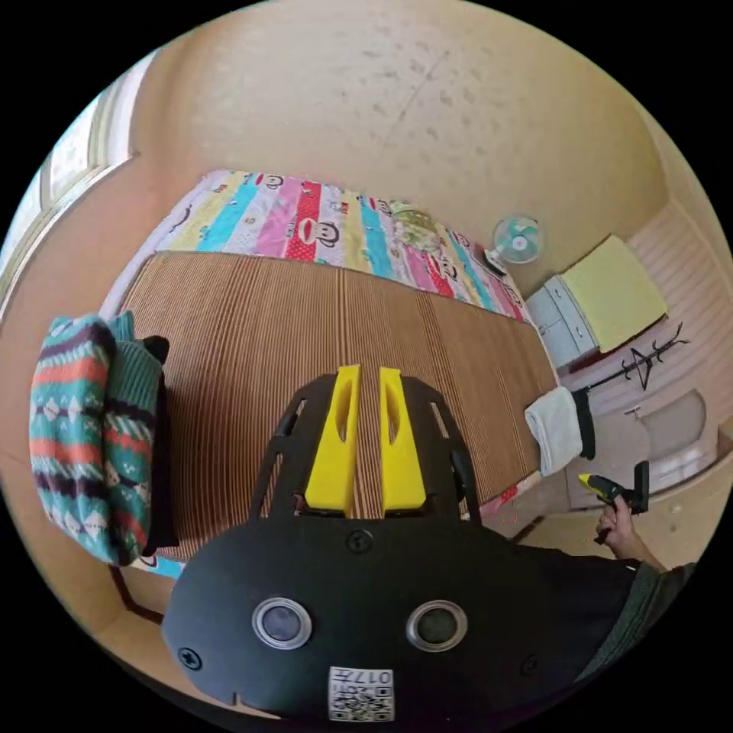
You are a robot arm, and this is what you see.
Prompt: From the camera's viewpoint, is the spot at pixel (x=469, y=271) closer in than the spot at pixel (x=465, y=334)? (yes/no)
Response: No

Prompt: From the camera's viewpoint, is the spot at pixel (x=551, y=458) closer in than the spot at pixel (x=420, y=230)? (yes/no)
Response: Yes

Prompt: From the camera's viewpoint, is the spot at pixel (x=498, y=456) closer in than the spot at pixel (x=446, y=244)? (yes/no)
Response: Yes

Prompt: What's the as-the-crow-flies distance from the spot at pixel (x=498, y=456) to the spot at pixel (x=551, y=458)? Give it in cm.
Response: 28.4 centimetres

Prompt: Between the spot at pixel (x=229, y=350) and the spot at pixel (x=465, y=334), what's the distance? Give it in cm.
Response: 75.7 centimetres

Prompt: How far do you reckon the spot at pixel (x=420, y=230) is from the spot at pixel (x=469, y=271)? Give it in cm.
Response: 34.4 centimetres

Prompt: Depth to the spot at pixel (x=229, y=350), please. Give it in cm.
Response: 41.0 centimetres

